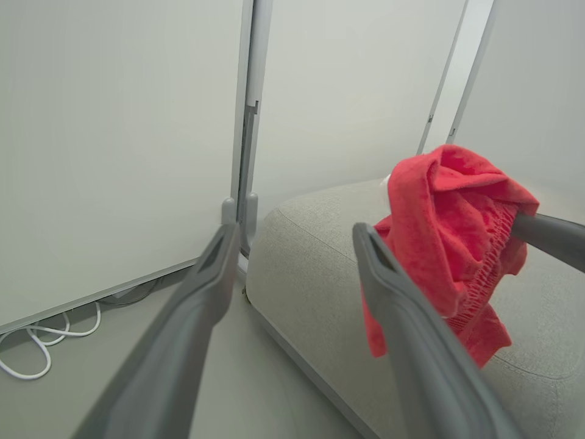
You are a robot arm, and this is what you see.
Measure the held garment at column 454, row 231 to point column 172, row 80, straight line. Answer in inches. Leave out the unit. 24.1
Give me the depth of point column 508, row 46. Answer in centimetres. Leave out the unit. 110.2
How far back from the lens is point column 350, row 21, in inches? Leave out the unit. 32.3
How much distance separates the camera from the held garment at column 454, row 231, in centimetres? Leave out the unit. 16.0
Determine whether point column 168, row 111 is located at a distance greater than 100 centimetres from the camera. no
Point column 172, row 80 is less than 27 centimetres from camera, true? no
